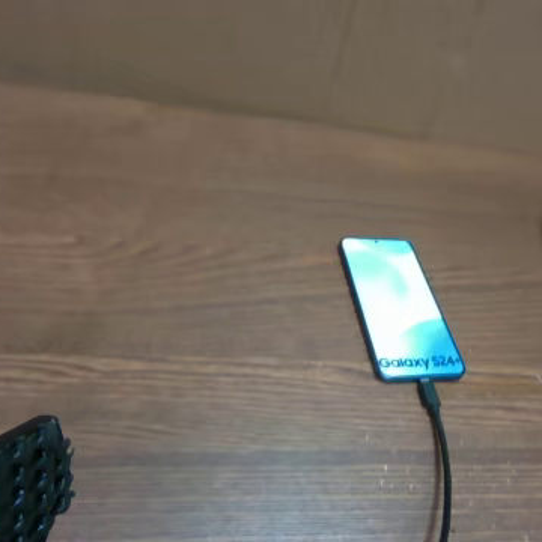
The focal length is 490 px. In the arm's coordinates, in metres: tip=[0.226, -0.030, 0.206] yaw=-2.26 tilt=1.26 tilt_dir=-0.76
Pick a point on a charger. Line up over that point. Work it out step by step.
Charger: at (429, 395)
Going straight down, the gripper lands: below the picture
Offset right in the picture ≈ 0.142 m
Offset up in the picture ≈ 0.155 m
Picture right, in the arm's axes = (cos(yaw), sin(yaw)) = (cos(-2.26), sin(-2.26)) = (-0.636, -0.772)
Picture up, in the arm's axes = (-sin(yaw), cos(yaw)) = (0.772, -0.636)
Move = offset right × picture right + offset up × picture up = 0.142 × (-0.636, -0.772) + 0.155 × (0.772, -0.636) = (0.029, -0.208) m
Goal = tip + move = (0.226, -0.030) + (0.029, -0.208) = (0.255, -0.238) m
Distance to move = √(0.029² + (-0.208)²) = 0.210 m
Lined up before the move (within 0.02 m)? 0.210 ≥ 0.02, so no
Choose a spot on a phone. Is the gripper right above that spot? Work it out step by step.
Phone: at (401, 307)
Going straight down, the gripper lands: below the picture
Offset right in the picture ≈ 0.129 m
Offset up in the picture ≈ 0.236 m
Picture right, in the arm's axes = (cos(yaw), sin(yaw)) = (cos(-2.26), sin(-2.26)) = (-0.636, -0.772)
Picture up, in the arm's axes = (-sin(yaw), cos(yaw)) = (0.772, -0.636)
Move = offset right × picture right + offset up × picture up = 0.129 × (-0.636, -0.772) + 0.236 × (0.772, -0.636) = (0.100, -0.250) m
Goal = tip + move = (0.226, -0.030) + (0.100, -0.250) = (0.326, -0.280) m
Distance to move = √(0.100² + (-0.250)²) = 0.269 m
Lined up (within 0.02 m)? 0.269 ≥ 0.02, so no
